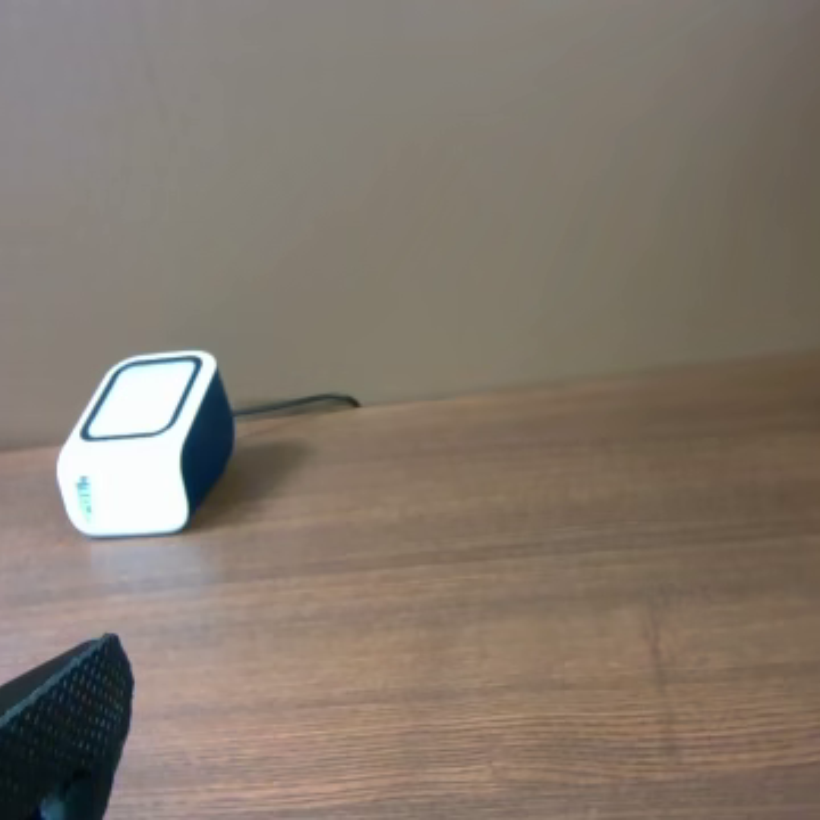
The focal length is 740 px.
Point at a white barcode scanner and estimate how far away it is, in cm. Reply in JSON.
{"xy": [151, 443], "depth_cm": 48.2}
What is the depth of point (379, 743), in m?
0.315
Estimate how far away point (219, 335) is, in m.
0.624
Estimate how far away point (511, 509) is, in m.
0.467
